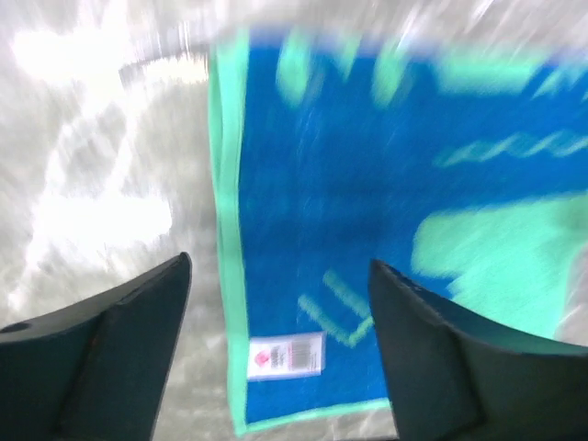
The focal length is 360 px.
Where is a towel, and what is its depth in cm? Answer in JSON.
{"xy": [432, 161], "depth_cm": 22.3}
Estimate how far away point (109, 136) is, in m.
0.193
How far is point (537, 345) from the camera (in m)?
0.065
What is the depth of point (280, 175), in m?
0.208
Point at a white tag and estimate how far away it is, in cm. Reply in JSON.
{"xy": [282, 357], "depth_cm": 24.8}
